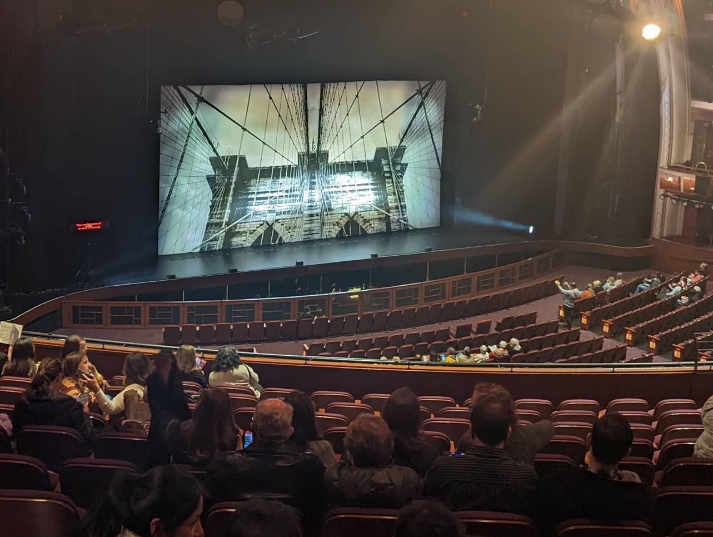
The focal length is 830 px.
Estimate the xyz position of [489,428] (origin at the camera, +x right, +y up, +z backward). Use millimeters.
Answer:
(516, -615, -3343)

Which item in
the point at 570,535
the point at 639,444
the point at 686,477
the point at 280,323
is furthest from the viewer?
the point at 280,323

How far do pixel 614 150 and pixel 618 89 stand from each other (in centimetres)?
155

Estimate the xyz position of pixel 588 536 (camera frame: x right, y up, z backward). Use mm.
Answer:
(787, -899, -2964)

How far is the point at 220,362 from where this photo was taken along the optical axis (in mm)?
5886

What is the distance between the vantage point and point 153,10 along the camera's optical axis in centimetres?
1552

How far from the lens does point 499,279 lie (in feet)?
60.4

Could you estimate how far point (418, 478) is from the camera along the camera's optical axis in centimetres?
340

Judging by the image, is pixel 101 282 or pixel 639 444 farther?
pixel 101 282

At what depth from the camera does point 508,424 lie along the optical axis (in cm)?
338

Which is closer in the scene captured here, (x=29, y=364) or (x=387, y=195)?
(x=29, y=364)

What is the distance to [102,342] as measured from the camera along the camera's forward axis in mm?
7216

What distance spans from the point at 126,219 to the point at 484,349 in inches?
334

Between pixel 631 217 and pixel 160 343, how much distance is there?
45.6 feet

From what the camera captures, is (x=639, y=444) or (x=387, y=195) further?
(x=387, y=195)

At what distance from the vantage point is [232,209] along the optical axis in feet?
56.6

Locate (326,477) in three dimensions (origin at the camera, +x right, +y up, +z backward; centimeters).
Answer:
(-12, -81, -336)

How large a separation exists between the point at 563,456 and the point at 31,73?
1448cm

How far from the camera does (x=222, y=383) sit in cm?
570

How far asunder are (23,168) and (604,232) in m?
14.1

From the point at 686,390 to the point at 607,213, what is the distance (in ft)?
49.8

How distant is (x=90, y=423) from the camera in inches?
164

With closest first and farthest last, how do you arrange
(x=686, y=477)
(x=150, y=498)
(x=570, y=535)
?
(x=150, y=498)
(x=570, y=535)
(x=686, y=477)
